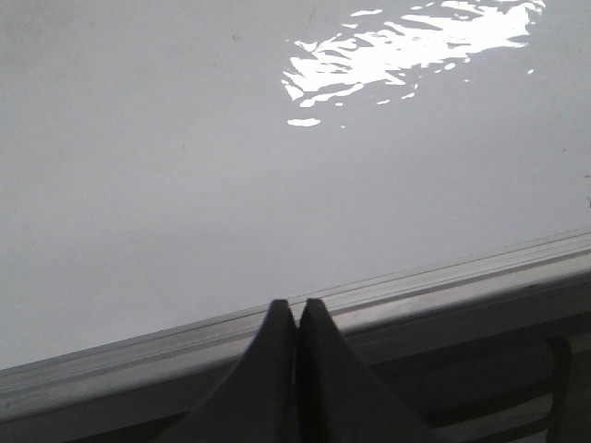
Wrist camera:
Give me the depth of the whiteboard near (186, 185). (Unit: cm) 19.6 centimeters.
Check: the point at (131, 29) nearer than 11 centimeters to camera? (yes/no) No.
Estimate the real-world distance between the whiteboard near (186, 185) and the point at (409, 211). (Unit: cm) 9.6 centimeters.
